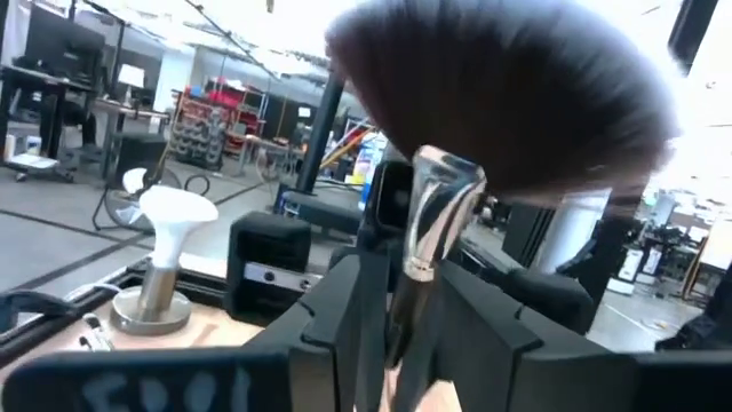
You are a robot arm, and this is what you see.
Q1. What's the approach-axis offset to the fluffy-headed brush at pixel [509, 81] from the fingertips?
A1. Around 0.2 in to go.

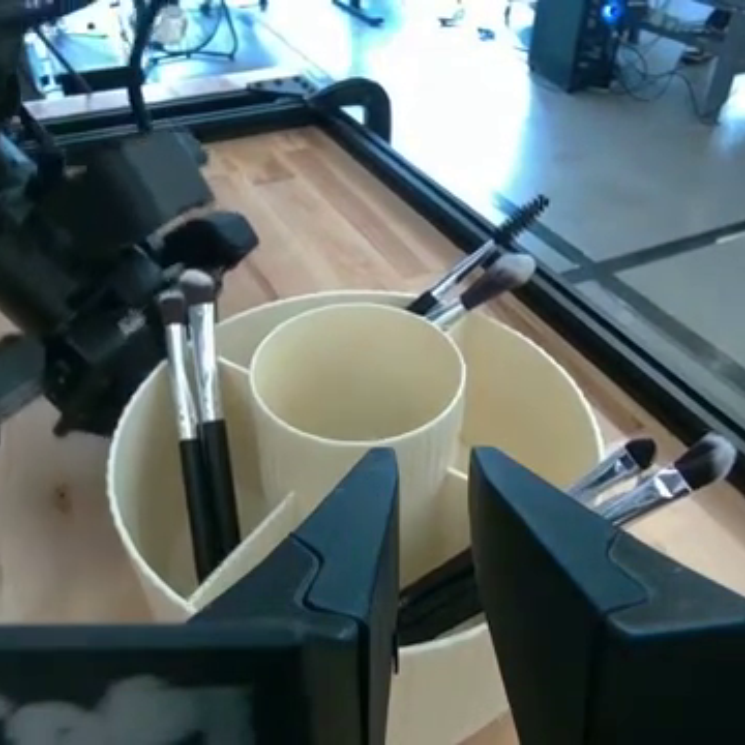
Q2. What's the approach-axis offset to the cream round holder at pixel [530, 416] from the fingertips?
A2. Around 4.7 in to go.

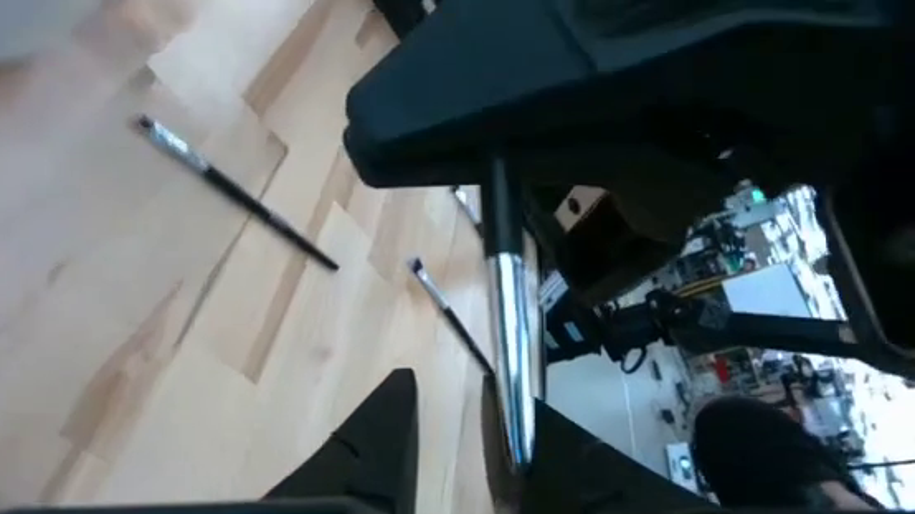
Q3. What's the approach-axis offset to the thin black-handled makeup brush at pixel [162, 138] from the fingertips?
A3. Around 6.8 in to go.

